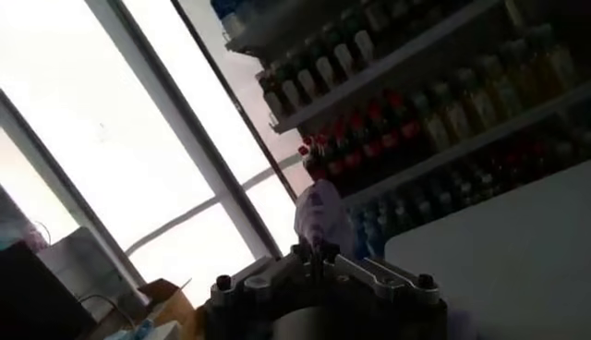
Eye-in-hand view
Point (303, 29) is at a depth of 1.27 m.
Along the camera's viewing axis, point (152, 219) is 2.09 m out.
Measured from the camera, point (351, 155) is 1.06 m away.
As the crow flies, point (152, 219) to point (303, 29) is 1.61 m.
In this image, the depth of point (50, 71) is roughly 1.81 m.
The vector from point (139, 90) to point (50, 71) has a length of 0.57 m.
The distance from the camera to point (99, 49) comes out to 1.73 m.
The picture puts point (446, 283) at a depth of 0.40 m.
